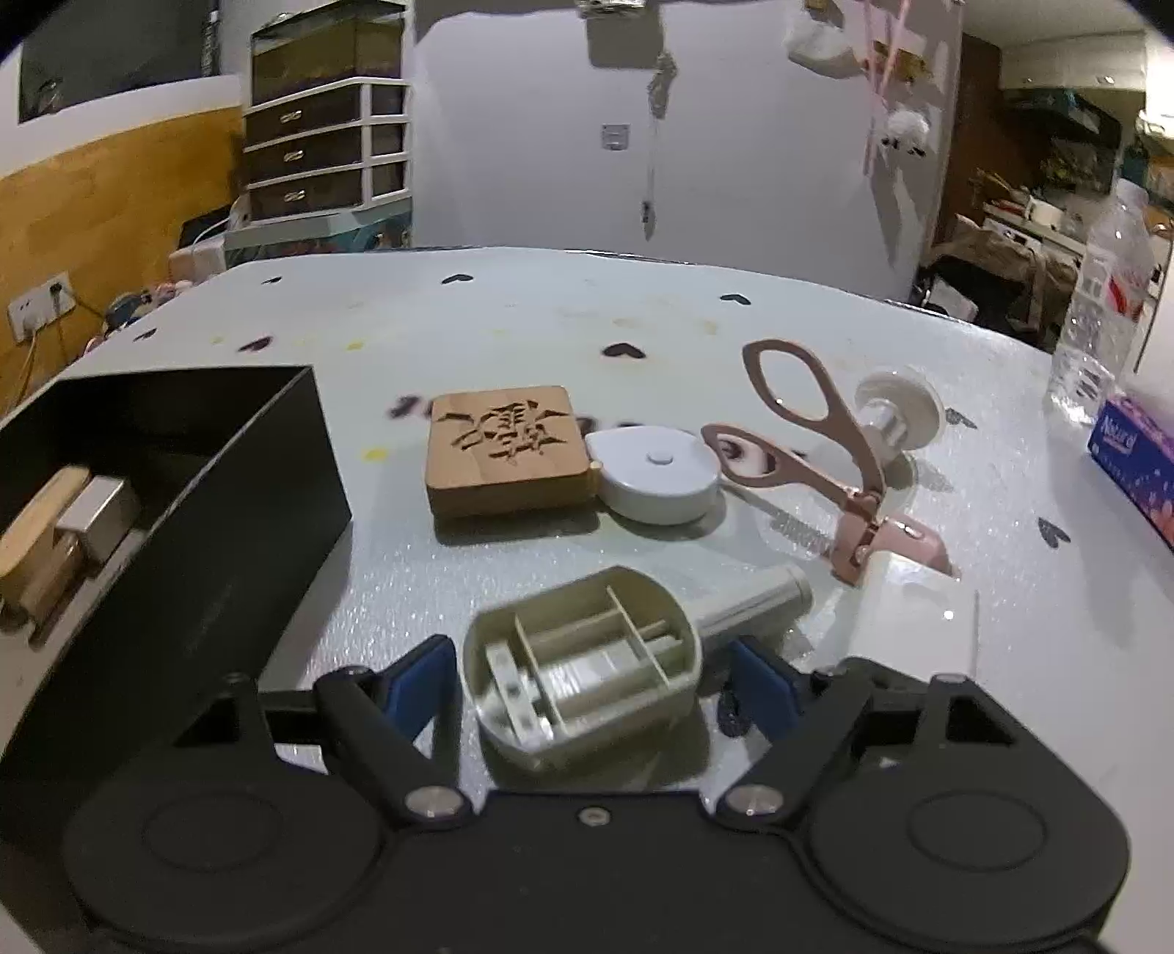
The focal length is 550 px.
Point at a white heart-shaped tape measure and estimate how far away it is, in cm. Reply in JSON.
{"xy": [657, 478], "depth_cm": 21.0}
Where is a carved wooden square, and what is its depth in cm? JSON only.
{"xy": [507, 448], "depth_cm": 21.4}
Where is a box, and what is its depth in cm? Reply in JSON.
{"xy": [243, 500], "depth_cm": 13.5}
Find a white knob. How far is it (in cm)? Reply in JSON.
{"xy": [899, 412], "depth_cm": 23.6}
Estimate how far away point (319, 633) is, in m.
0.161
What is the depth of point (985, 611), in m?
0.177
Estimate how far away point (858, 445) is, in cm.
18.2
